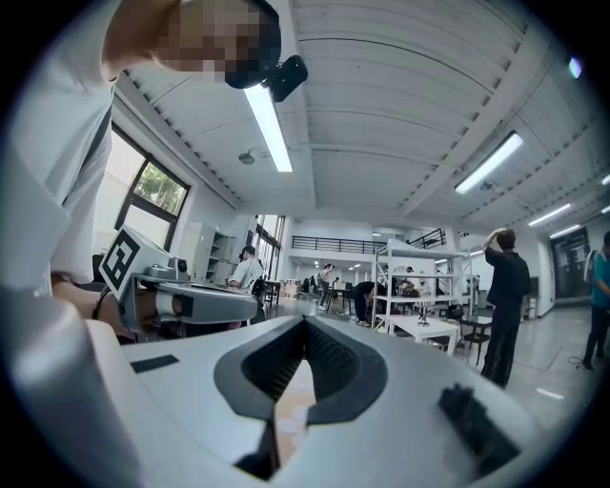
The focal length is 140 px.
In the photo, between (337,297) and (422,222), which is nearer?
(422,222)

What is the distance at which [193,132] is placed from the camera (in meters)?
1.387

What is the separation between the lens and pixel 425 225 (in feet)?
9.062

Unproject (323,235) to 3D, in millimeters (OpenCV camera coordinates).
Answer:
(647, -287, 5319)

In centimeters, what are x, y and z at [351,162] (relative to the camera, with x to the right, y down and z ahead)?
(65.6, -118.4, 188.6)

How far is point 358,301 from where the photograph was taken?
312.2 centimetres

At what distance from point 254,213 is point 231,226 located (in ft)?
2.074

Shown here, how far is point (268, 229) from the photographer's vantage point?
480.0cm

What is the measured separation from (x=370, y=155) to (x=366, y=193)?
940mm

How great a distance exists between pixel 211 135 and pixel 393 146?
8.004 ft

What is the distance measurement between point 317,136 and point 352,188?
1.200m

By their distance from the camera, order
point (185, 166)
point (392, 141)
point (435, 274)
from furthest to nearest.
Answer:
point (435, 274), point (185, 166), point (392, 141)

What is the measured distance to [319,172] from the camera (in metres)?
2.178

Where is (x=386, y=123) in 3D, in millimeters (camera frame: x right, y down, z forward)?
(893, -1340, 1200)

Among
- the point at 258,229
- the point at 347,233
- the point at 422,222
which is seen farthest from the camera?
the point at 347,233

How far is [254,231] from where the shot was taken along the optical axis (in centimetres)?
429.3

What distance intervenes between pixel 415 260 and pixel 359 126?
18.205ft

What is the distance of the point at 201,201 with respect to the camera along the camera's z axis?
7.341 ft

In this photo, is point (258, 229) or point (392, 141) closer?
point (392, 141)

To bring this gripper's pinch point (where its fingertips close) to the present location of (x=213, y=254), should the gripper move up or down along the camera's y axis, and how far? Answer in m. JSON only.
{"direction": "down", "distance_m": 0.136}

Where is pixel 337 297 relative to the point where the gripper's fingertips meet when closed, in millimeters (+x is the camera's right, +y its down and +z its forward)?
(1102, 1828, 4635)

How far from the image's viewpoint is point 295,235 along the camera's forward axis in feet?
17.775

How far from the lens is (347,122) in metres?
1.302

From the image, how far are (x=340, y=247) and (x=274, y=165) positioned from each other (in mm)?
3919

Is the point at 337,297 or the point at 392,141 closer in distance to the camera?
the point at 392,141

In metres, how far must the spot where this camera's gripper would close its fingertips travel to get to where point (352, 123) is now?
1.919

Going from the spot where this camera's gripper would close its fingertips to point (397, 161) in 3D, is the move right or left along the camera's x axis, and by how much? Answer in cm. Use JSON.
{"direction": "right", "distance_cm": 131.1}
